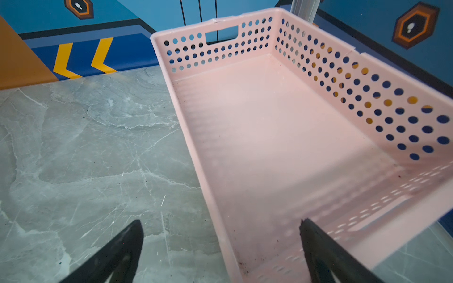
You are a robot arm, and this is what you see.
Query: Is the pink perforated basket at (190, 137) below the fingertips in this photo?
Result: no
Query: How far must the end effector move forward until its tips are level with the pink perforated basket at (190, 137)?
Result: about 0.066 m
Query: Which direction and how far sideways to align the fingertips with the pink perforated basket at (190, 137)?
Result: left by 0.029 m
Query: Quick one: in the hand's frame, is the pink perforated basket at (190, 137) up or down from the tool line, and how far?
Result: up by 0.024 m
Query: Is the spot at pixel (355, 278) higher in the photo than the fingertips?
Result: no
